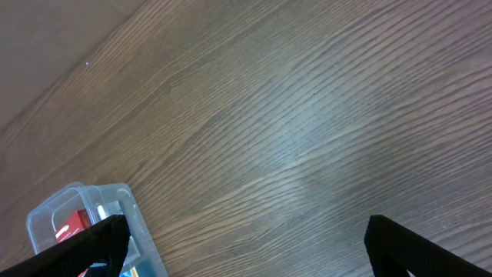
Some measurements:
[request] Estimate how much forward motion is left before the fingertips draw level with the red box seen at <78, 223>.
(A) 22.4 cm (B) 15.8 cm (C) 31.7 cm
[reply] (A)
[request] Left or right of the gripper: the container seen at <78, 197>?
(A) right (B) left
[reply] (B)
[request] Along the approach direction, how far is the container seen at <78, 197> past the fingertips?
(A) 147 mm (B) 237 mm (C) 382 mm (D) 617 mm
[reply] (B)
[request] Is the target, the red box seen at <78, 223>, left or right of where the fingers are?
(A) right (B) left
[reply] (B)
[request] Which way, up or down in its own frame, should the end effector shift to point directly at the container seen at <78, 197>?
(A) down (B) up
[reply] (A)
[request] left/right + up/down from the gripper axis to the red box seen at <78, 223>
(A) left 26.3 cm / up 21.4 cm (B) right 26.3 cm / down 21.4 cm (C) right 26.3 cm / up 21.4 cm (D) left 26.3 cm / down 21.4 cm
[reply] (D)
